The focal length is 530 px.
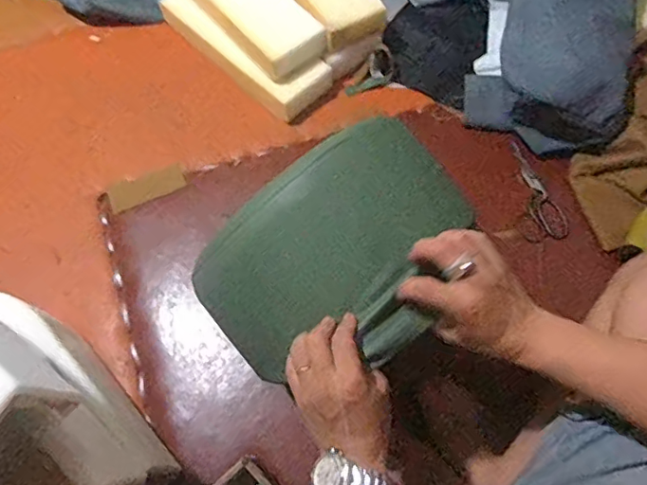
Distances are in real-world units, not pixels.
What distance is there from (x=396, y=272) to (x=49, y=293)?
592mm

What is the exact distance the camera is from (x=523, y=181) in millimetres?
965

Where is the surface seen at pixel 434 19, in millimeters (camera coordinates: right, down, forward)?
(222, -449, 1069)

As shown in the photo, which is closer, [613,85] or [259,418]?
[259,418]

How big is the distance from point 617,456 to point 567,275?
0.405m

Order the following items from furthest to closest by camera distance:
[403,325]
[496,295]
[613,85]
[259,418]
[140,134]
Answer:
[140,134] → [613,85] → [259,418] → [403,325] → [496,295]

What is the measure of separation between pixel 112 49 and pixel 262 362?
78.1 centimetres

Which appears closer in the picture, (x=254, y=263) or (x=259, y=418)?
(x=254, y=263)

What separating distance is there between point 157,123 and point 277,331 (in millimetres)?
552

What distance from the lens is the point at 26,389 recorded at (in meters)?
0.467

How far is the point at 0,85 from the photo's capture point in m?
1.083

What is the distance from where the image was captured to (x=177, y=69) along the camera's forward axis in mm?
1067

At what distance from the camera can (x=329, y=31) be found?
96.2 centimetres

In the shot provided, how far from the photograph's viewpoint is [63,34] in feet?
3.663

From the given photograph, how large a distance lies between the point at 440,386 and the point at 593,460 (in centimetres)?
27.6

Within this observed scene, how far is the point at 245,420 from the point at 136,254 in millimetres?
346

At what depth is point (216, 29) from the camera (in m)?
1.036

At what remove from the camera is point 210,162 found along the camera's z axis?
3.297 feet

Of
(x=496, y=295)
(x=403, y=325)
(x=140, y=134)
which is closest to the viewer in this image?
(x=496, y=295)

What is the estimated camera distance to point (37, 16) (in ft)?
3.712

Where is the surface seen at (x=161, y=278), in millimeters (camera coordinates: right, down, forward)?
(-274, 60, 901)

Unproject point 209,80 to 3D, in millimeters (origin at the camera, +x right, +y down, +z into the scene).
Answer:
(-227, -321, 1056)

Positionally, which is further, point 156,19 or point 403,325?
point 156,19
